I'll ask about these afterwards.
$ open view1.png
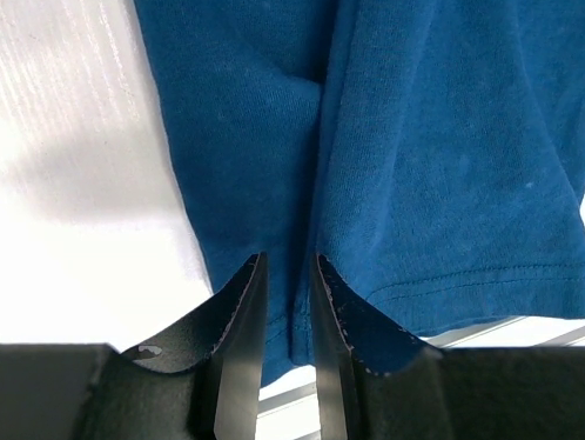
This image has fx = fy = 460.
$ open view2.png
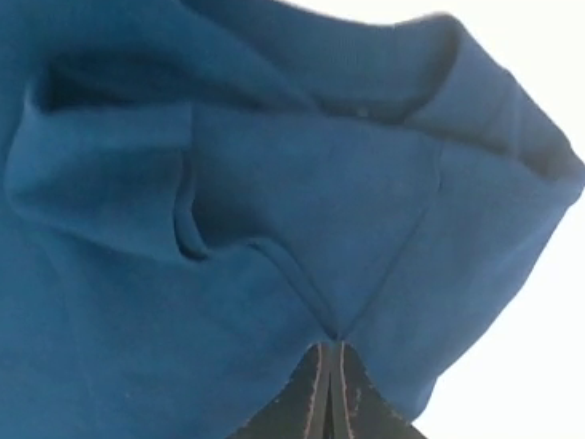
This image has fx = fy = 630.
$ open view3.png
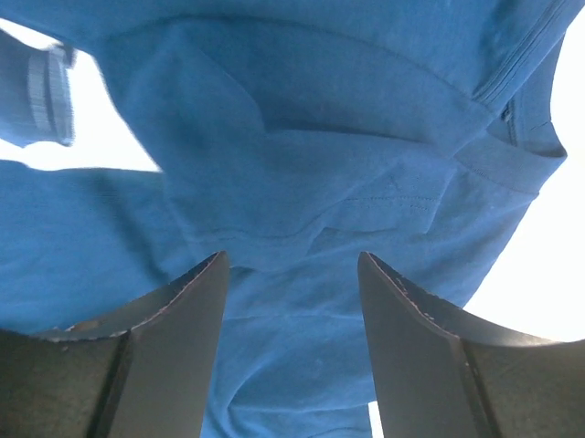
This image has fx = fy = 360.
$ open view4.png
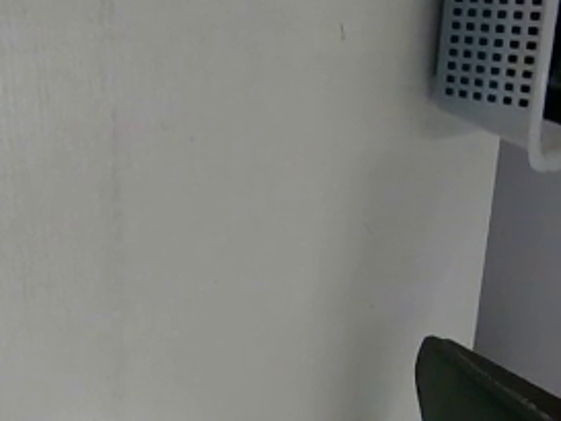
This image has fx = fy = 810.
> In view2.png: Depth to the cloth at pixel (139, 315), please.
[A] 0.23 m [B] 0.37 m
[A] 0.23 m
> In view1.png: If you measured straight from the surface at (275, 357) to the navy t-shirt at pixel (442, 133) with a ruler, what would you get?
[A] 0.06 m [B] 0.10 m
[B] 0.10 m
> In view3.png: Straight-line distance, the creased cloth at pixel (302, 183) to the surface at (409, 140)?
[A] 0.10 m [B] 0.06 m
[B] 0.06 m
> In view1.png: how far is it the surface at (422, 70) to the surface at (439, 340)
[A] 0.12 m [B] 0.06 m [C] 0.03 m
[A] 0.12 m
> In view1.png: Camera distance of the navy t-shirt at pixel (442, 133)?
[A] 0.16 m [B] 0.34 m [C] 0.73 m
[A] 0.16 m
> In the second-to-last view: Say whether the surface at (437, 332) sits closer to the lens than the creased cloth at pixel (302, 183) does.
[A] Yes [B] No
[A] Yes
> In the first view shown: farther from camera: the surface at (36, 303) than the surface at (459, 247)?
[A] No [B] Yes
[A] No
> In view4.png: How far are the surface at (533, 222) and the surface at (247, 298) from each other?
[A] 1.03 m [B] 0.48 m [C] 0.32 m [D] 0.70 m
[B] 0.48 m
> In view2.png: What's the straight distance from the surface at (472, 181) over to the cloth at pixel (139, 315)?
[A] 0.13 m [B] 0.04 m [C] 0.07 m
[A] 0.13 m
